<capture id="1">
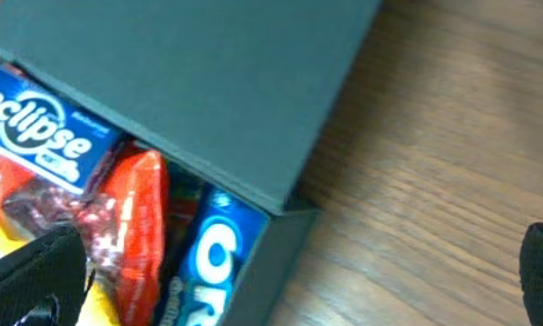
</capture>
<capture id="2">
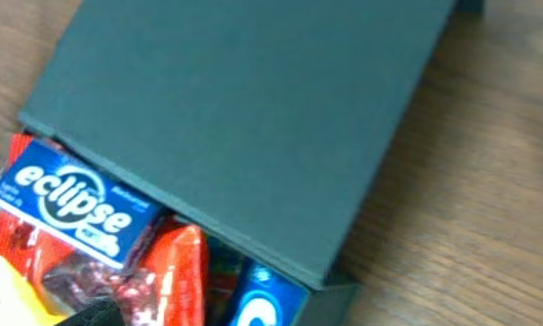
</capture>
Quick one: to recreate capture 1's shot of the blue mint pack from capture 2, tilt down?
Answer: yes
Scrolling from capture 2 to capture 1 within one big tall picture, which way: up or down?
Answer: down
